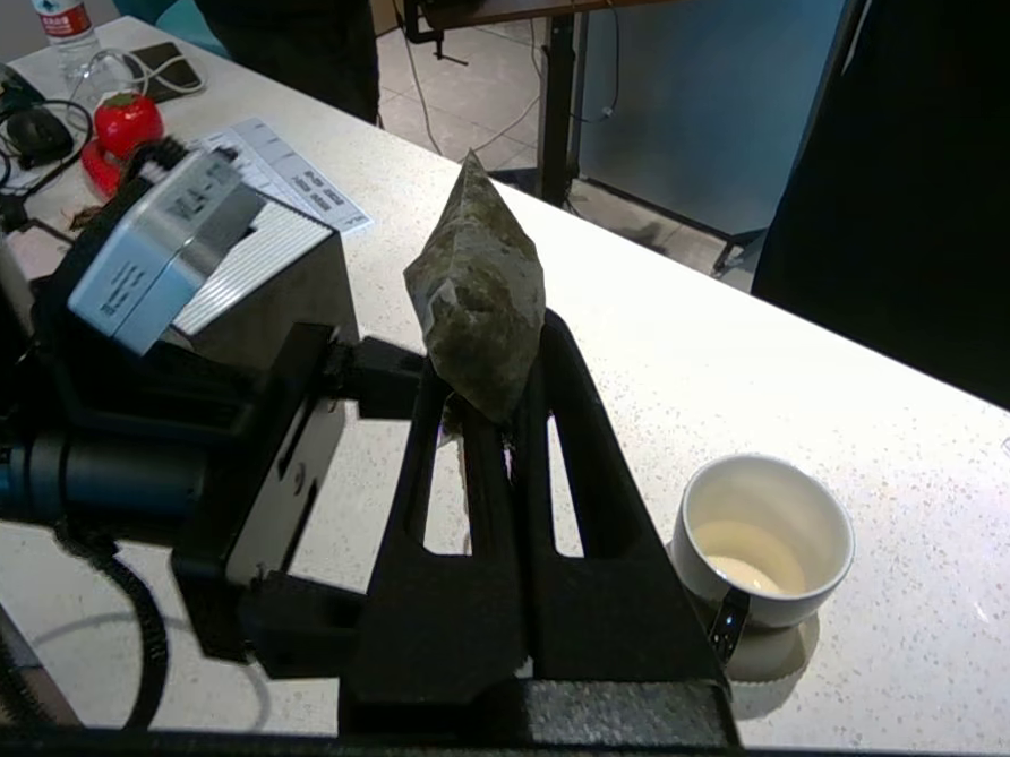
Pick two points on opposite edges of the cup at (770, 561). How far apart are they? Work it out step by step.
True size ≈ 9.4 cm
Edges: (718, 460), (801, 621)
Size in the image = √((801 - 718)² + (621 - 460)²) = 181 px
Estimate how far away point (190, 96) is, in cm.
101.2
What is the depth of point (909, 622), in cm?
43.9
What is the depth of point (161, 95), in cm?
100.7
